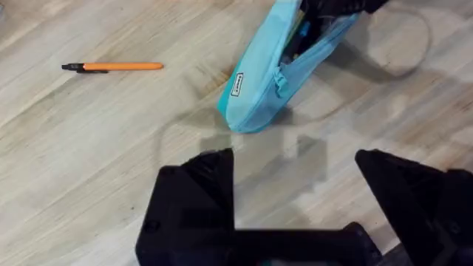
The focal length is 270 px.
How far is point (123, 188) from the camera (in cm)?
40.4
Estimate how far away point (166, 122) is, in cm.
40.5
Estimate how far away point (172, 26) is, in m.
0.40
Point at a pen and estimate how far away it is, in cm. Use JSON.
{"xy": [84, 67], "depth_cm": 39.2}
